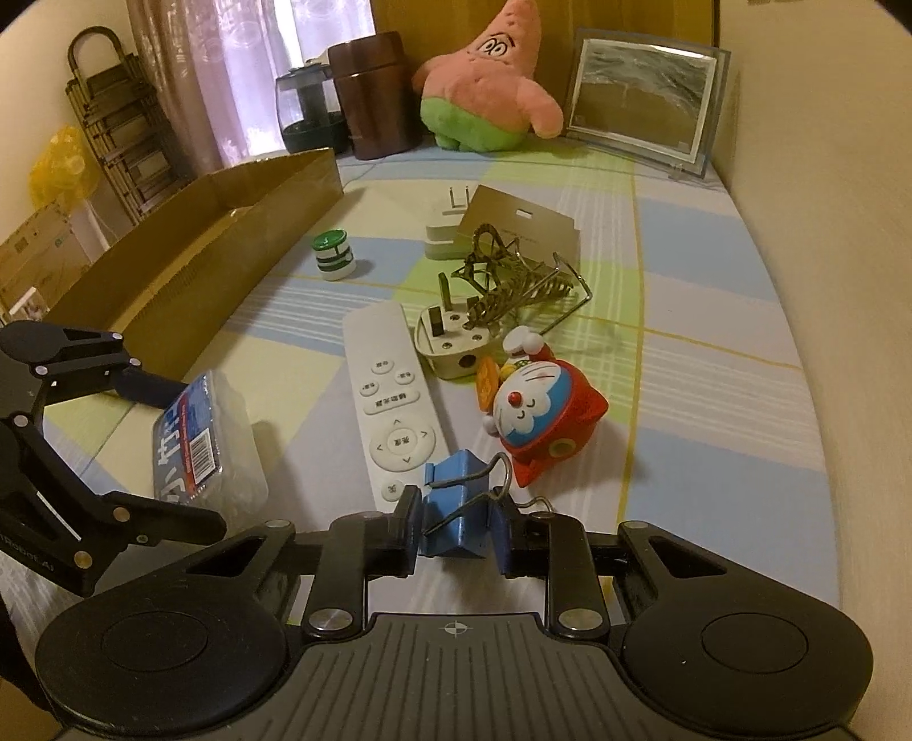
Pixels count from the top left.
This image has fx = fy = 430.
Q: From where this photo was taken, how far away is the white plug? Report lengths in m. Format: JSON
A: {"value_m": 0.23}
Q: To pick up the green-capped bottle, how wide is it across? Report lengths in m. Format: JSON
A: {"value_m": 0.03}
Q: how far is it the white plug at x=451, y=336 to the white remote at x=393, y=399
Report lengths in m. Format: JSON
A: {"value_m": 0.05}
Q: Given the green-capped bottle and the Doraemon toy, return the one farther from the camera. Format: JSON
A: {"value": "green-capped bottle"}
Q: Is it the blue binder clip or the open cardboard box that's closer to the camera? Format: JSON
A: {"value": "blue binder clip"}
Q: Looking at this photo, what's the depth of the white remote? Report lengths in m. Format: JSON
A: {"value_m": 0.21}
